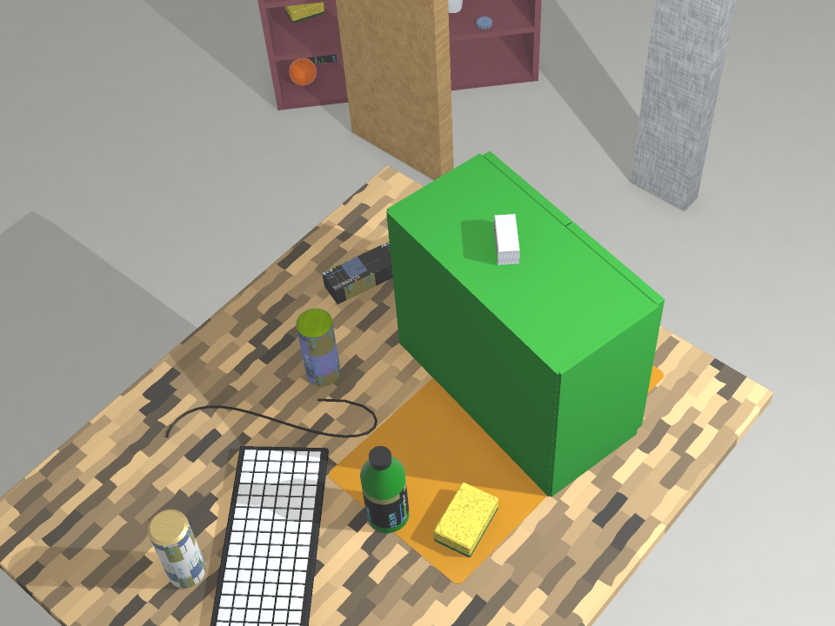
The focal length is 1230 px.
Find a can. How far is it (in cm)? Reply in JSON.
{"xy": [318, 347], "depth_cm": 179.4}
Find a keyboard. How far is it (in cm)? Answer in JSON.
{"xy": [271, 537], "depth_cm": 170.7}
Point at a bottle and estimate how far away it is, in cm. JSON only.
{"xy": [384, 491], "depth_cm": 163.2}
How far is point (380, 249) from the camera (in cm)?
199.4
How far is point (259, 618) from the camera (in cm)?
163.8
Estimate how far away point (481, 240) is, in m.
1.641
